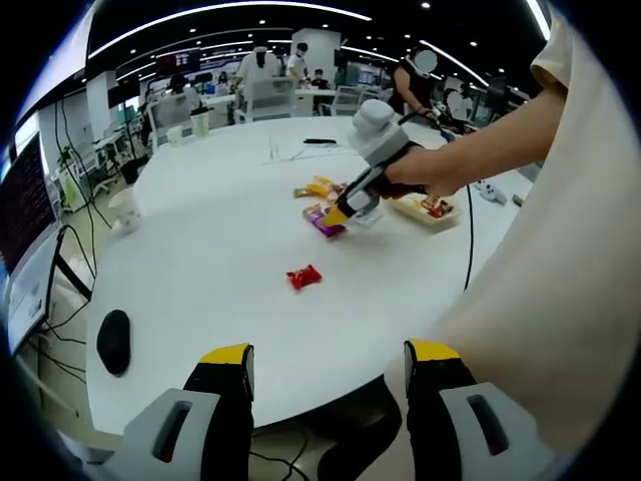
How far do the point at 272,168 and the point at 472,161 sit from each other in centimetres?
48.1

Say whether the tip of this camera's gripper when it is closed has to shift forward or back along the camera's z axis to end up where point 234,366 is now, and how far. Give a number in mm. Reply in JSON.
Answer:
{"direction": "back", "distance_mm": 44}

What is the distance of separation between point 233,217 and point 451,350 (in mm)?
400

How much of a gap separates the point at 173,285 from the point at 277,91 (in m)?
1.919

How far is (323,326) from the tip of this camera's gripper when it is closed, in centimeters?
14.0

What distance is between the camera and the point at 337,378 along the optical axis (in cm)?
20.8

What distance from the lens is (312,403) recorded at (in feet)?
0.608

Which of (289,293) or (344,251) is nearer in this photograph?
(289,293)

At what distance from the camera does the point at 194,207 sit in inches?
15.83

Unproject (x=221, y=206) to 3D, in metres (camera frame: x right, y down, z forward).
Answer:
(-0.218, -0.081, 0.408)

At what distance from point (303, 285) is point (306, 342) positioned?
8.3 centimetres

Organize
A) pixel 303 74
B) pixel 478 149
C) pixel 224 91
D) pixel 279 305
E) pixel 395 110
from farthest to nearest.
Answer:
pixel 224 91 > pixel 303 74 > pixel 395 110 > pixel 279 305 > pixel 478 149

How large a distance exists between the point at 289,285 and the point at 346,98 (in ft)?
10.248

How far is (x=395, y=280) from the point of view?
314mm

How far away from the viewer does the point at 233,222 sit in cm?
37.6

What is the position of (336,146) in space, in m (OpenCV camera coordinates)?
(0.039, -0.350, 0.700)

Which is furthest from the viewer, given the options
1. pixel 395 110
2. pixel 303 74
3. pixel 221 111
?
pixel 303 74

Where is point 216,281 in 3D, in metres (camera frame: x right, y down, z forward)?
(-0.161, 0.053, 0.284)

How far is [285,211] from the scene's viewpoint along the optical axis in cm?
40.9

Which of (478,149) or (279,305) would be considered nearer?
(478,149)

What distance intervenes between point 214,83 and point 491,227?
5826 mm

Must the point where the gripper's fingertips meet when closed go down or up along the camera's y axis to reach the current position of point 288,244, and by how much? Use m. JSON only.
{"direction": "up", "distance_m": 0.053}

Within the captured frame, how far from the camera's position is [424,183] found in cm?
25.0

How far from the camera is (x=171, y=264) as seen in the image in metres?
0.293

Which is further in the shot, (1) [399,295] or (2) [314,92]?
(2) [314,92]

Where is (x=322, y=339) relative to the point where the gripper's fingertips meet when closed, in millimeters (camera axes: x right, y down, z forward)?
(-1, 64, 118)

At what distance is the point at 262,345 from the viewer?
8.99 inches
